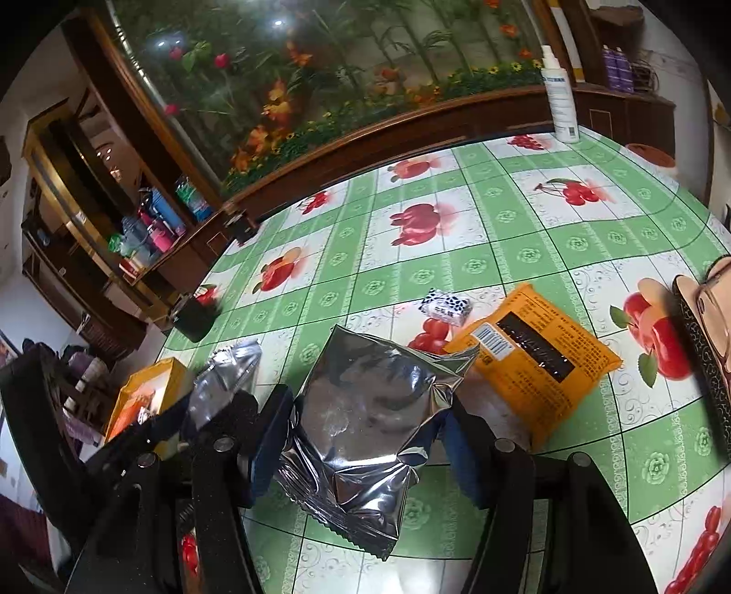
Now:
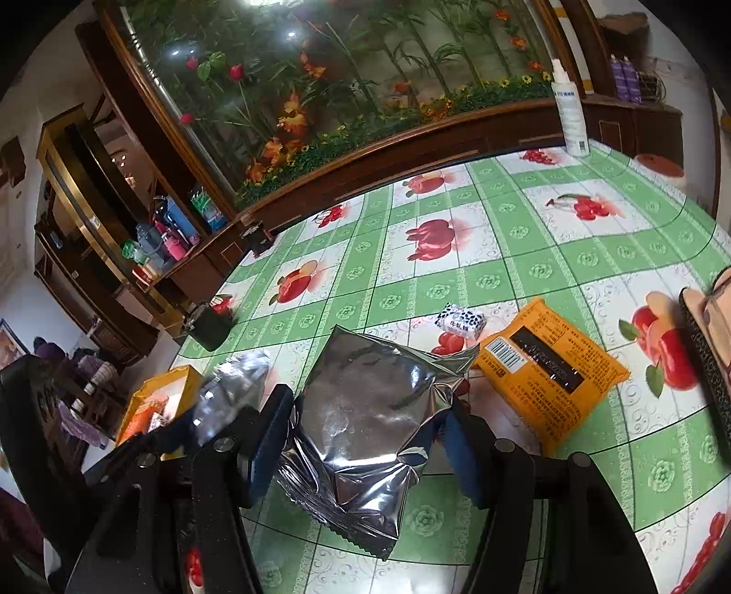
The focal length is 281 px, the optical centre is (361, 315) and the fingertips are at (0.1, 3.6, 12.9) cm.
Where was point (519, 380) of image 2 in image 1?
[507, 368]
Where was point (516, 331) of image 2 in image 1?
[502, 316]
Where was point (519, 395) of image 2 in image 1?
[506, 383]
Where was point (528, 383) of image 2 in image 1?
[516, 371]
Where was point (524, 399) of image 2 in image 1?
[512, 388]
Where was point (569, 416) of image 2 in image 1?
[560, 405]
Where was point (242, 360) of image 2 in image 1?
[234, 349]
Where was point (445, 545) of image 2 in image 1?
[432, 538]
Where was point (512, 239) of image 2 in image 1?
[499, 223]
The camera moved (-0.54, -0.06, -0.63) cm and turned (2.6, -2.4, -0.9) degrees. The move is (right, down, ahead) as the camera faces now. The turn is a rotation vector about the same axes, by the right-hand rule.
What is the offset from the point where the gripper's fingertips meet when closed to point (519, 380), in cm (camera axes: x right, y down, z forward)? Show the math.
In image 1: (507, 368)
Lens distortion: too large to triangulate
Estimated depth ≈ 14.9 cm
Right of the camera ≈ 9.7 cm
Down from the camera ≈ 4.0 cm
Offset = (right, down, depth) - fingertips = (9.7, 4.0, 14.9) - (0.1, 3.6, 12.9) = (9.6, 0.4, 2.0) cm
If I closed now, would that point be between the fingertips? no
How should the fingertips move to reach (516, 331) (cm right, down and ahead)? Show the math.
In image 1: (502, 316)
Lens distortion: too large to triangulate
Estimated depth ≈ 17.2 cm
Right of the camera ≈ 10.6 cm
Down from the camera ≈ 1.1 cm
Offset = (right, down, depth) - fingertips = (10.6, 1.1, 17.2) - (0.1, 3.6, 12.9) = (10.5, -2.5, 4.3) cm
If I closed now, would that point be between the fingertips? no
